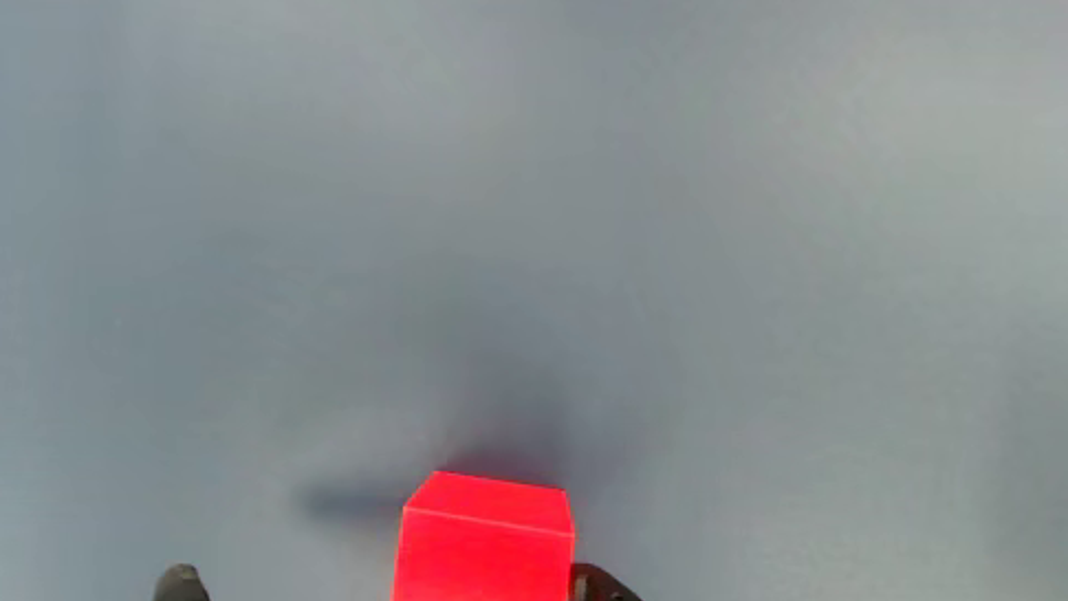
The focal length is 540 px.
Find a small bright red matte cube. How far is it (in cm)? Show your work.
Location: (485, 542)
Opposite edges: (394, 574), (564, 598)
Size in pixels = √((564 - 394)² + (598 - 574)²) = 172 px
Actual size ≈ 3.7 cm
Depth = focal length × actual size / size in pixels = 540 × 3.7 / 172 = 11.6 cm
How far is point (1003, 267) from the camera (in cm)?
13.9
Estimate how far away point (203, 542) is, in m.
0.17
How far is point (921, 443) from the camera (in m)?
0.15
